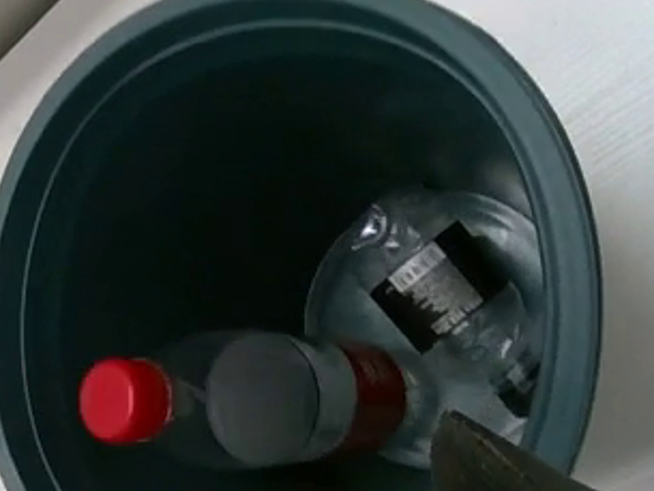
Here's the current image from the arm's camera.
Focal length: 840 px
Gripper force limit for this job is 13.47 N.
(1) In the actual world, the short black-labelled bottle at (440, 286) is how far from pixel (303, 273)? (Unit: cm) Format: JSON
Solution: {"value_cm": 8.6}
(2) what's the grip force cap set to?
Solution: 13.47 N
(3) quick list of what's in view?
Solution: bin, two plastic bottles, pale surface, dark gripper tip
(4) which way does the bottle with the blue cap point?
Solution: The cap is red, not blue, and it points to the left of the image.
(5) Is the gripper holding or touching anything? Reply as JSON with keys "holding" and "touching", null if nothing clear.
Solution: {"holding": null, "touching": null}
